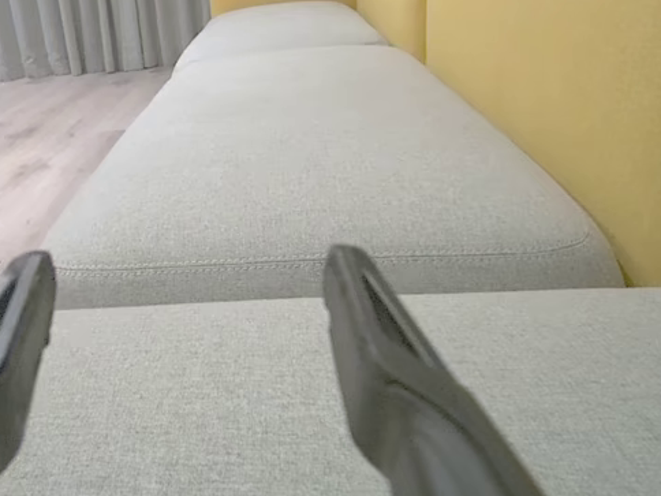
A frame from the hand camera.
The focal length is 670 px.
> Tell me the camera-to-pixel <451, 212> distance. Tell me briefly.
Approximately 660 mm.
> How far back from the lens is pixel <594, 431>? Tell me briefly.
The camera is 340 mm from pixel <594, 431>.
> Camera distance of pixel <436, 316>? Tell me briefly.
Pixel <436, 316> sits about 454 mm away.
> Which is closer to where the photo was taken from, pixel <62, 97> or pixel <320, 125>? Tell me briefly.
That's pixel <320, 125>.
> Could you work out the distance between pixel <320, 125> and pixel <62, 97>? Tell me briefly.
My estimate is 2478 mm.
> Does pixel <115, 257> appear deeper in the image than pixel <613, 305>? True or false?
true
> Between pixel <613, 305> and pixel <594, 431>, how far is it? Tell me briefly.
It's about 152 mm.
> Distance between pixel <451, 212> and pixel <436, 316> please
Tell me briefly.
Close to 224 mm.
